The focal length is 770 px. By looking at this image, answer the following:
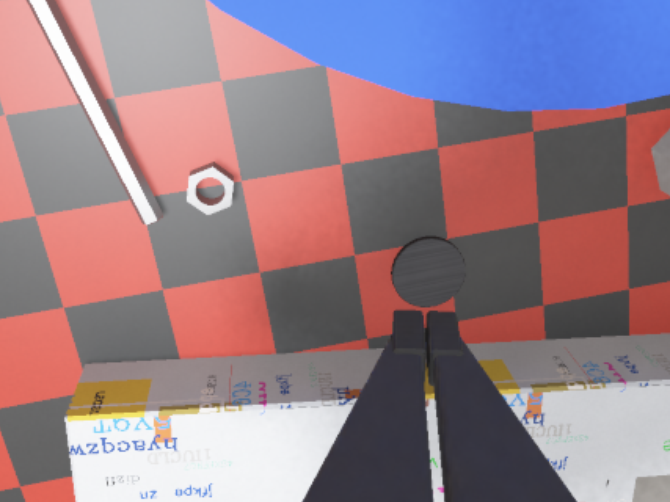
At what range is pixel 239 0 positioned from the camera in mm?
147

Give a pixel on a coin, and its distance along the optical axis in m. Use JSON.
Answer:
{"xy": [427, 272], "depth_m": 0.186}

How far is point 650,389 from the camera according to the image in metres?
0.180

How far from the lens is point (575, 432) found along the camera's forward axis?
7.15 inches

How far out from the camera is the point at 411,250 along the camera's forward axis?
0.184 m

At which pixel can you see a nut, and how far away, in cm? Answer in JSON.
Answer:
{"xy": [204, 201], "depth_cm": 17.3}

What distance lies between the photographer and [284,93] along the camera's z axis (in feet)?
0.554

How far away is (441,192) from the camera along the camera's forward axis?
0.181 meters
